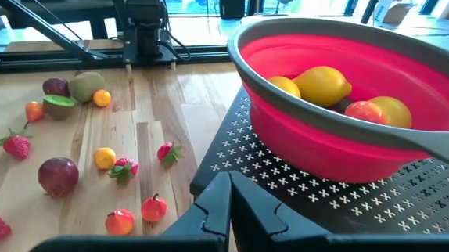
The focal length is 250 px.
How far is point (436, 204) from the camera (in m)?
0.194
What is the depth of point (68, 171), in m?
0.325
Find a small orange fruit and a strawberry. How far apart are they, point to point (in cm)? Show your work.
Small orange fruit: at (105, 156), depth ≈ 36.4 cm
Strawberry: at (16, 144), depth ≈ 36.8 cm
Difference in the image plane ≈ 13.4 cm
Depth difference = 36.8 - 36.4 = 0.4 cm
Total distance = sqrt(difference in the image plane^2 + depth difference^2) = sqrt(13.4^2 + 0.4^2) = 13.4 cm
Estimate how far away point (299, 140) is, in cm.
17.4
